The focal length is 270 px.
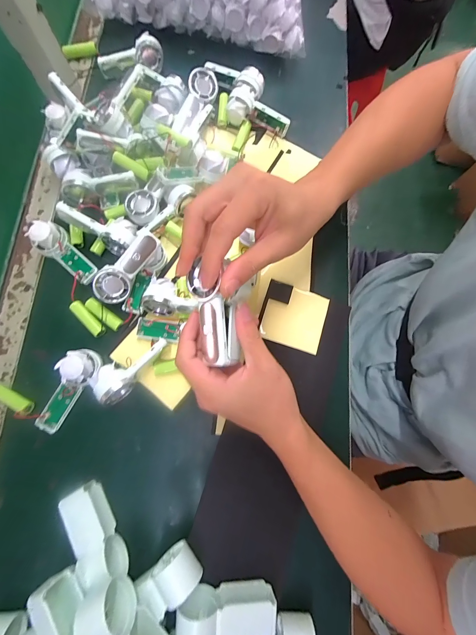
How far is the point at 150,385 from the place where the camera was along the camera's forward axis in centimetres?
32.0

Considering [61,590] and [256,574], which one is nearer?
[61,590]

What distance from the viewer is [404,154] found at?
289 millimetres

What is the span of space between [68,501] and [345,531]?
0.27 metres

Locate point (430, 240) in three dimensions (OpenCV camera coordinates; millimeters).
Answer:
(933, -374, 1317)

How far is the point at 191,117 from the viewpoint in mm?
372

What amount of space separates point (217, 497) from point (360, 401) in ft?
0.83

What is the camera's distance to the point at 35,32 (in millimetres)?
315

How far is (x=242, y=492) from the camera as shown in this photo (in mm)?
351

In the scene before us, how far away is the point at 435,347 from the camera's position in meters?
0.31

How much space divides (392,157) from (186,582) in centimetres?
46.2

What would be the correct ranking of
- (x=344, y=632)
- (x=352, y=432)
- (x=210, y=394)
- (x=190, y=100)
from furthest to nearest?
(x=352, y=432) → (x=190, y=100) → (x=344, y=632) → (x=210, y=394)

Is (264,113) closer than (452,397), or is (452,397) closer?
(452,397)

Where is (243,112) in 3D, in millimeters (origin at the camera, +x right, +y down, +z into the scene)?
(8, -284, 377)

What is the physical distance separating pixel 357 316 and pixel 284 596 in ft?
1.20

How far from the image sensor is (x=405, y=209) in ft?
4.03

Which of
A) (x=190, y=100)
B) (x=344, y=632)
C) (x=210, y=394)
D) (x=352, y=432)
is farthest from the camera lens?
(x=352, y=432)

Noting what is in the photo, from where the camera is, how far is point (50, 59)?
33.8cm

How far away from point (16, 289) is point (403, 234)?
1.49m

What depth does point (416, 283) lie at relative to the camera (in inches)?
16.18

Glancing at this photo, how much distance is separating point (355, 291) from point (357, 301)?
0.95 inches

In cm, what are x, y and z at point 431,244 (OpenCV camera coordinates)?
(93.9, -35.2, 132.1)

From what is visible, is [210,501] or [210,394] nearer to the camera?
[210,394]
